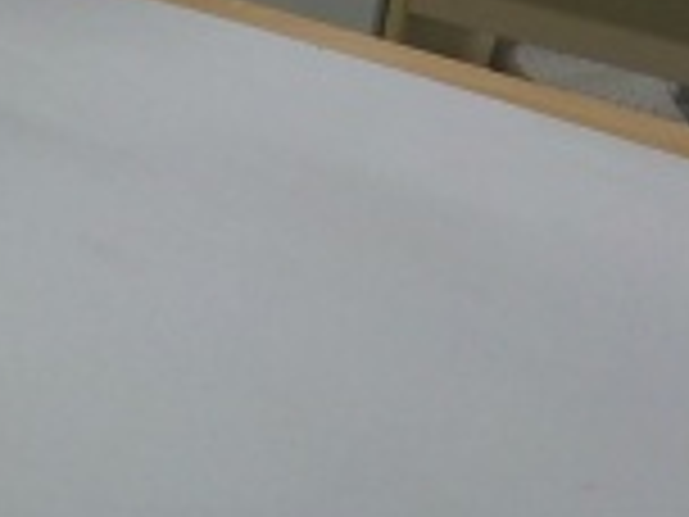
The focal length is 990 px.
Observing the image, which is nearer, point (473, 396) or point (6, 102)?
point (473, 396)

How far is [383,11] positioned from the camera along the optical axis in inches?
62.20

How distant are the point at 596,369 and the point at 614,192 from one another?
118mm

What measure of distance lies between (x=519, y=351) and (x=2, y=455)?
0.146m

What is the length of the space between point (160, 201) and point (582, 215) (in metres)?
0.150

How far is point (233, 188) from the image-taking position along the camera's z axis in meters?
0.346

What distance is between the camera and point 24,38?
0.446m

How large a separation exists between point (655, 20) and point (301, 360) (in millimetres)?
1323

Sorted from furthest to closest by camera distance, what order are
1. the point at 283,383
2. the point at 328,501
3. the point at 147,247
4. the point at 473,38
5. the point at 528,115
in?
the point at 473,38, the point at 528,115, the point at 147,247, the point at 283,383, the point at 328,501

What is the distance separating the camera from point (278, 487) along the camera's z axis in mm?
227

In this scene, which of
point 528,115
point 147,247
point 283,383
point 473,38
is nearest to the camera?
point 283,383

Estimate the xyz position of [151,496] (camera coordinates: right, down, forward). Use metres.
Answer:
(-0.043, 0.053, 0.217)

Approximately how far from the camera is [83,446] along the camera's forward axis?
8.91 inches

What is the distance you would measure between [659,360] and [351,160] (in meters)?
0.135

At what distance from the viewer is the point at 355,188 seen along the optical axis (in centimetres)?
36.1

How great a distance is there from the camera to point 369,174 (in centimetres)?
37.2

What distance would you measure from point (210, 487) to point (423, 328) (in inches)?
3.64

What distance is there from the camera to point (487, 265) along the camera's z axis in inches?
12.95

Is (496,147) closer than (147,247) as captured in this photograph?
No

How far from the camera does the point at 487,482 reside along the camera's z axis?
0.242 metres

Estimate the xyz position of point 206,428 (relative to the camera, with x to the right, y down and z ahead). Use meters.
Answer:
(-0.034, 0.041, 0.239)

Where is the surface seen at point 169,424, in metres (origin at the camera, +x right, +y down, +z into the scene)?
(-0.043, 0.040, 0.238)
